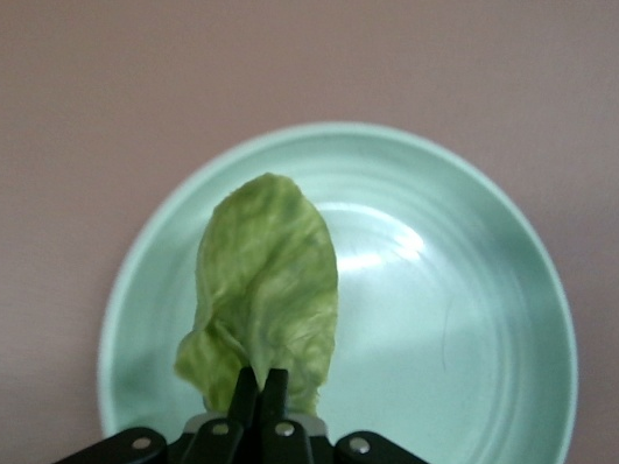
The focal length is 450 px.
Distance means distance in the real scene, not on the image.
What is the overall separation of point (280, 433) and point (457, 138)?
171 millimetres

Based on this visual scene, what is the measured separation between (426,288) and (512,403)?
67 millimetres

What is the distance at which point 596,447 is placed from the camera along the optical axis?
0.220 metres

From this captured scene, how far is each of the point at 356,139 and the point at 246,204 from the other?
5.9 cm

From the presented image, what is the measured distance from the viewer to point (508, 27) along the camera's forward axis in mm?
244

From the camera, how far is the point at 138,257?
0.182m

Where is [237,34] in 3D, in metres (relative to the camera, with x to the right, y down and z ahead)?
(-0.035, -0.094, 0.215)

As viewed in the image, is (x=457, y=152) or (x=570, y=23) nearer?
(x=457, y=152)

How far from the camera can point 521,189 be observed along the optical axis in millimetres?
232

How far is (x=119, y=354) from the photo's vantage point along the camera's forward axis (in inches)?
6.76

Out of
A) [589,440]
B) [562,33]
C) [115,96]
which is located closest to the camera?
[115,96]

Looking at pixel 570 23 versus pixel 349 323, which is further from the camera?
pixel 570 23

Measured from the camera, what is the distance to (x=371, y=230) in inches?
8.27

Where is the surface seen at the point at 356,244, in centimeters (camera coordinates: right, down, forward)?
(2.1, 0.6, 20.8)

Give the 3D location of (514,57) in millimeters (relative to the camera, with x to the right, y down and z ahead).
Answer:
(108, -92, 242)

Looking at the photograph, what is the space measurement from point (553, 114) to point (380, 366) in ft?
0.525

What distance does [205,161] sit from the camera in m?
0.203

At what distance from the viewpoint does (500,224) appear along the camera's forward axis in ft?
0.697

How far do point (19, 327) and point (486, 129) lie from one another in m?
0.234

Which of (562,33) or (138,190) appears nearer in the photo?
(138,190)

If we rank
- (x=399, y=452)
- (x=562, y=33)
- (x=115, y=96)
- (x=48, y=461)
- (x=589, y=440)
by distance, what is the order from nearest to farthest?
(x=399, y=452)
(x=48, y=461)
(x=115, y=96)
(x=589, y=440)
(x=562, y=33)

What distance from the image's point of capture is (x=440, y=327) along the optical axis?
0.210 m

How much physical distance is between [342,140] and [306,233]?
0.049 metres
